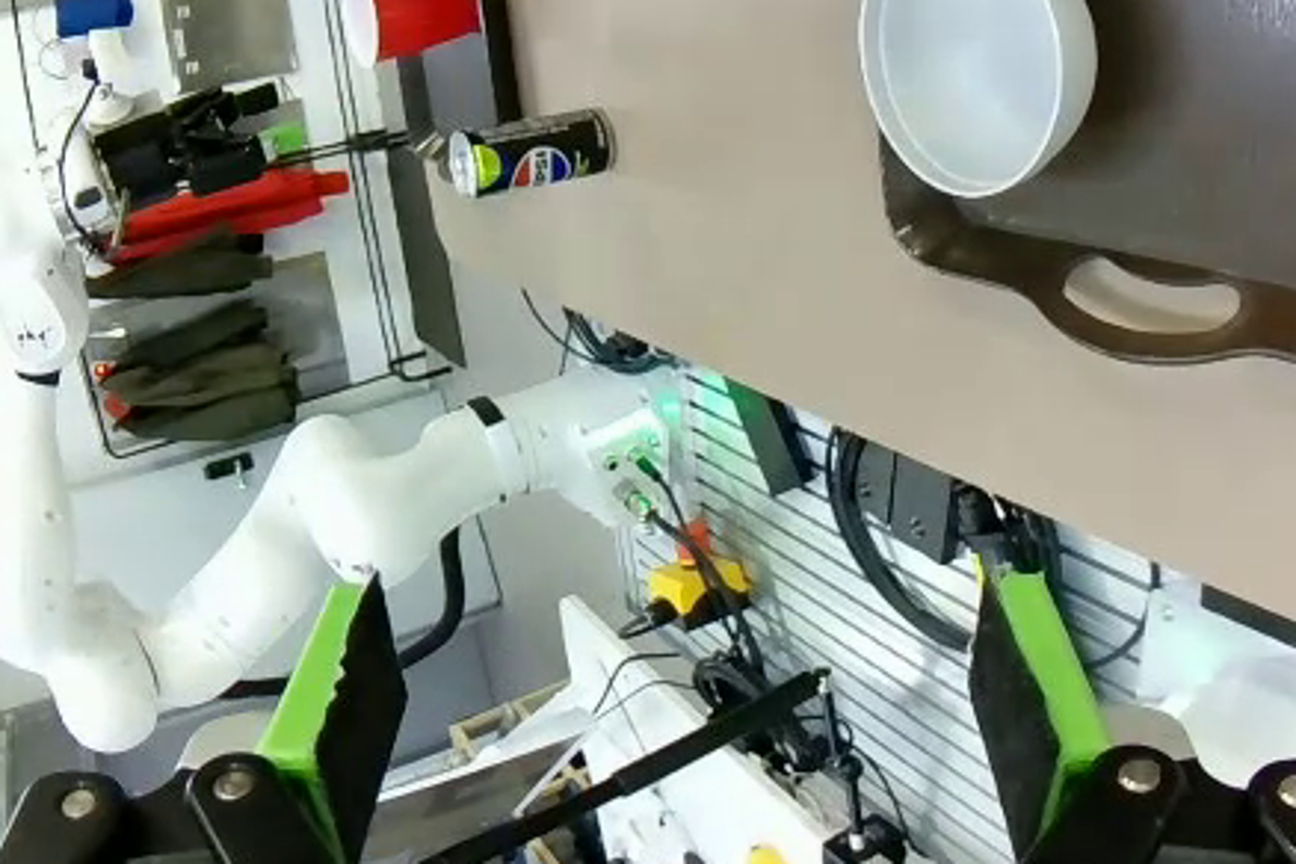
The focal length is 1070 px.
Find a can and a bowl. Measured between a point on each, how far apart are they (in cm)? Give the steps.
Can: pixel (522, 155), depth: about 76.5 cm
Bowl: pixel (974, 22), depth: about 44.8 cm
Offset in the image plane: about 23.9 cm
Depth offset = 76.5 - 44.8 = 31.7 cm
Straight-line distance = sqrt(offset in the image plane^2 + depth offset^2) = sqrt(23.9^2 + 31.7^2) = 39.7 cm
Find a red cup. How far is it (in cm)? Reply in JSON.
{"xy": [403, 13], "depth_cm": 90.4}
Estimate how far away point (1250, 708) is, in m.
0.522
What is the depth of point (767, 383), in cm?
70.2
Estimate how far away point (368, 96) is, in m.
4.175
